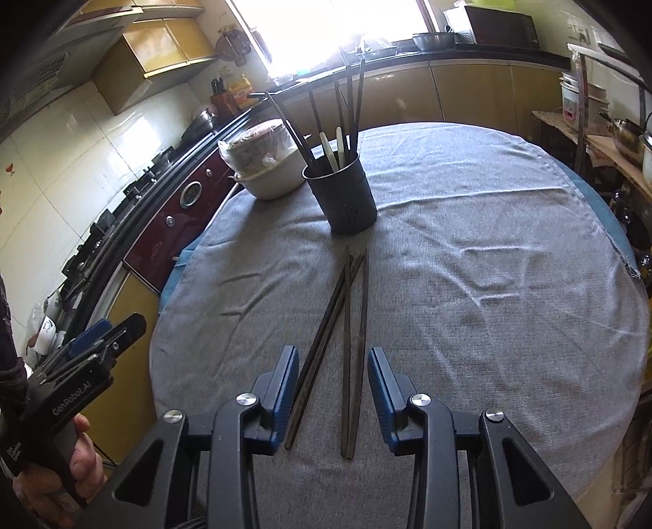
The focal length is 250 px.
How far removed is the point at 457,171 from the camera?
0.359 metres

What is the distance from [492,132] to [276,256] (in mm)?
554

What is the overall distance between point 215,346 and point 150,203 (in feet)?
1.429

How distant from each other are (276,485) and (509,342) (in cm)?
26.5

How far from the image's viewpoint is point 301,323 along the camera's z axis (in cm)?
29.5

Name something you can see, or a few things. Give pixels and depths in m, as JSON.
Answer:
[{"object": "grey tablecloth", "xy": [489, 265], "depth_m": 0.241}]

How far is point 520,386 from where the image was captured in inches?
6.31

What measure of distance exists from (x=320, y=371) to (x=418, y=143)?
0.500 m

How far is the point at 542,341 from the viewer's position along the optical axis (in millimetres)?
171

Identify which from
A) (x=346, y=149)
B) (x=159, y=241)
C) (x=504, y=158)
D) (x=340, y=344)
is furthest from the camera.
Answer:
(x=159, y=241)

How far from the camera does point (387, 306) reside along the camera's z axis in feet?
0.869

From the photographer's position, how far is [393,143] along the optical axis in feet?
1.649

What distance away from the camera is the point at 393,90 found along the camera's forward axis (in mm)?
826

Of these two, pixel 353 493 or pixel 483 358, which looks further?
pixel 483 358

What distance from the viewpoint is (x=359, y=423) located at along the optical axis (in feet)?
0.663

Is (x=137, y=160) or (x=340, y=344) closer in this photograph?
(x=340, y=344)

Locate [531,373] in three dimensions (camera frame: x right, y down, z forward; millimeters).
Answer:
(182, 78, 161)

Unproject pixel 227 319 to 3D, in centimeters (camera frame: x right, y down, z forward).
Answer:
(-15.4, 4.9, 35.1)
